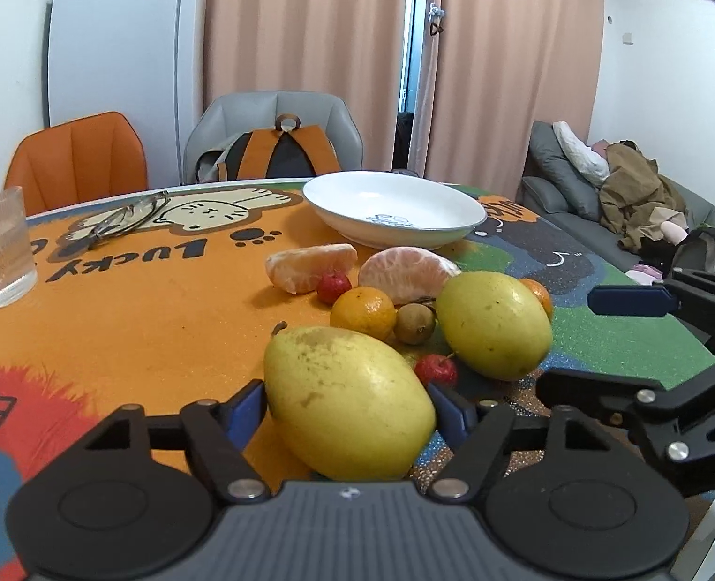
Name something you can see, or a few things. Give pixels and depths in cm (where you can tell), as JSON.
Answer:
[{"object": "glass", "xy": [3, 249]}, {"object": "small brown fruit", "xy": [415, 322], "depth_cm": 20.8}, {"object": "white plate", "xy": [465, 204], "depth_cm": 38.9}, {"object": "sofa", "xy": [589, 236], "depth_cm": 148.3}, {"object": "backpack", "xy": [282, 153], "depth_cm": 76.4}]

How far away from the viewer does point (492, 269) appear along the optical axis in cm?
32.5

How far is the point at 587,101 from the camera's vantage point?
1.767 meters

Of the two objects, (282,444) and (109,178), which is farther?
(109,178)

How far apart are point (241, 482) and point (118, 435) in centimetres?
4.5

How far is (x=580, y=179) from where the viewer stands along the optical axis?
169.9cm

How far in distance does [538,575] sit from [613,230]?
2.115 m

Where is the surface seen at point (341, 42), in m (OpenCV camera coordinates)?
(-0.068, -1.110, 1.273)

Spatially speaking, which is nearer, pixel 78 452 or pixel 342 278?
pixel 78 452

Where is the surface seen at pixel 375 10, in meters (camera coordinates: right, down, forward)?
(0.087, -1.290, 1.221)

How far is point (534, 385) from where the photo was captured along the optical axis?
19.5cm

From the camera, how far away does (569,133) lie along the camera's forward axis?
1735mm

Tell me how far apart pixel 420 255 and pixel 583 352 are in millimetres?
150

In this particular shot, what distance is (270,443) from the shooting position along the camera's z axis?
149mm

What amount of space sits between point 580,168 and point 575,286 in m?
1.903

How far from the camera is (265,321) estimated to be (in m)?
0.226

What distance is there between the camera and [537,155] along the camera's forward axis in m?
1.842

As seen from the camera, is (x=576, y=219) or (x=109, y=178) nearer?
(x=109, y=178)
